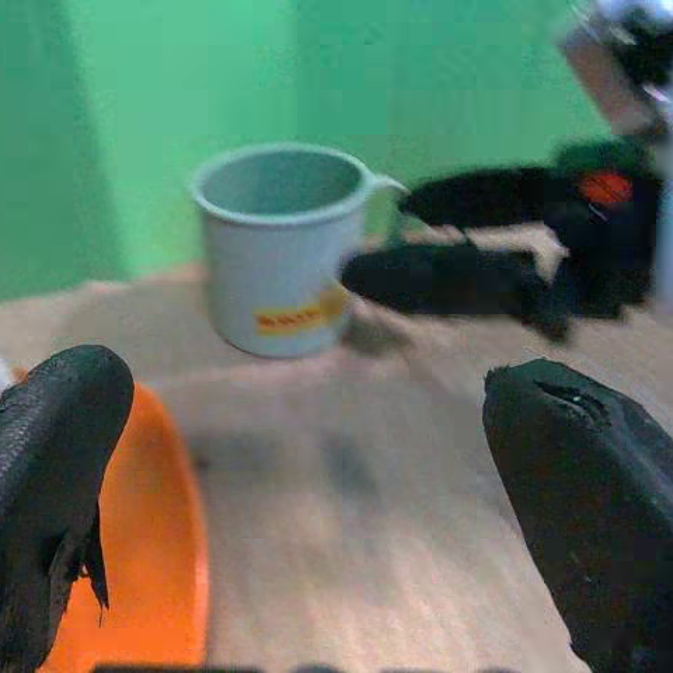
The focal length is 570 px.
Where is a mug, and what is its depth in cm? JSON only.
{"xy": [281, 246], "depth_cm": 24.0}
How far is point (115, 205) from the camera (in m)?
0.316
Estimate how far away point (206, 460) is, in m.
0.244
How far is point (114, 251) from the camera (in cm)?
33.3
